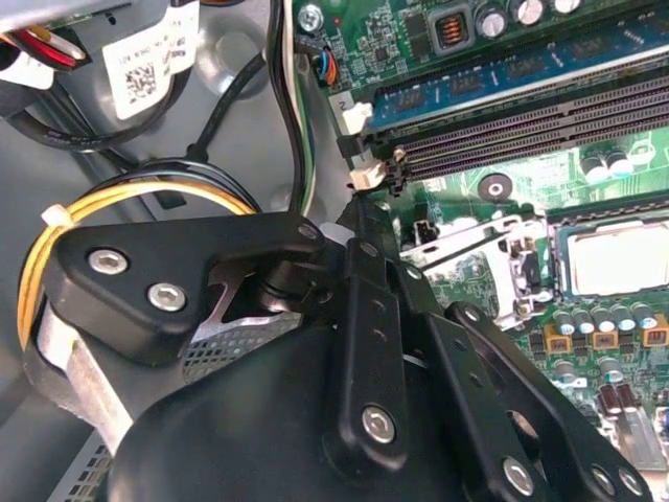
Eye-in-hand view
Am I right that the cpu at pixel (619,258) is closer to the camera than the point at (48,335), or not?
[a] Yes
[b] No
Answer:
b
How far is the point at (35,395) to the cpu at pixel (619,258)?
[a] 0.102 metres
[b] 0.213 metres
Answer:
b
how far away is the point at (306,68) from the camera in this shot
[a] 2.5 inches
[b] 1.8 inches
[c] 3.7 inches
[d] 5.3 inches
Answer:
d
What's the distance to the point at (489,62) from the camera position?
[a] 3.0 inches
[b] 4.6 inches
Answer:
b
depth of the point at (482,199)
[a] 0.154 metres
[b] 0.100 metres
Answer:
a
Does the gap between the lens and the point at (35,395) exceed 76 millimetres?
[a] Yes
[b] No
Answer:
a
